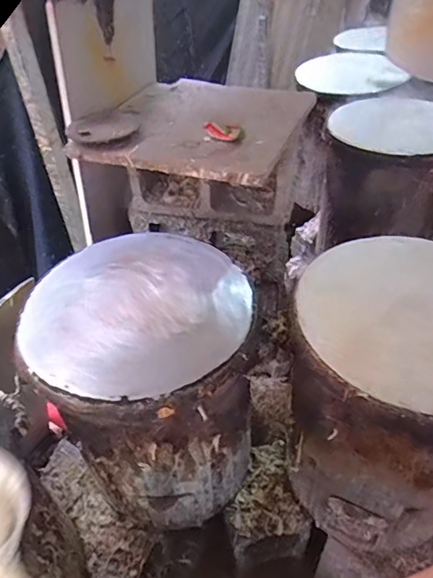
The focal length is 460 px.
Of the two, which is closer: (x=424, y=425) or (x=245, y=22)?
(x=424, y=425)

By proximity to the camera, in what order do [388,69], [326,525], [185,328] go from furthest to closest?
[388,69], [326,525], [185,328]

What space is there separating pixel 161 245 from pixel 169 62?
1.728 metres

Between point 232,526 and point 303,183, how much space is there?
1.261m

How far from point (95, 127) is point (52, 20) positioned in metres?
0.201

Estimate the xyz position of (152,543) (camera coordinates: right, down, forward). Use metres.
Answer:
(-0.135, 0.538, 0.963)

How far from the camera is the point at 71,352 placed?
2.236 feet

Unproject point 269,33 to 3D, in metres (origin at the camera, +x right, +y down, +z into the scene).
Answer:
(0.252, -1.207, 2.156)

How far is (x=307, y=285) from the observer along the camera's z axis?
0.755m

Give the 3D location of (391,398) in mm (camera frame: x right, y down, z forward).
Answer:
(231, 144, 600)

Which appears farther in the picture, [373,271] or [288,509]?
[288,509]

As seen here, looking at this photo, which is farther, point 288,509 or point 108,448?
point 288,509

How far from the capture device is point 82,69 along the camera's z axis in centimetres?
93.5

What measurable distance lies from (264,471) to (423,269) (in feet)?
1.910

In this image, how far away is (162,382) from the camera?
2.109ft

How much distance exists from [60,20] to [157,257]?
19.47 inches

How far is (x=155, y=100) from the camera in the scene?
43.02 inches

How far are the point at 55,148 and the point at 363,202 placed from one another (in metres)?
0.872

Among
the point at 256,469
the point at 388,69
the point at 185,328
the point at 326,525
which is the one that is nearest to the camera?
the point at 185,328

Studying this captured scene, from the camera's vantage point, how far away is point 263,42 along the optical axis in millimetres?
2170

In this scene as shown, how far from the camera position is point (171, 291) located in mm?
761

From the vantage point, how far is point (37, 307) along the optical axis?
2.467ft

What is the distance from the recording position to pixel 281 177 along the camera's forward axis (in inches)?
38.41
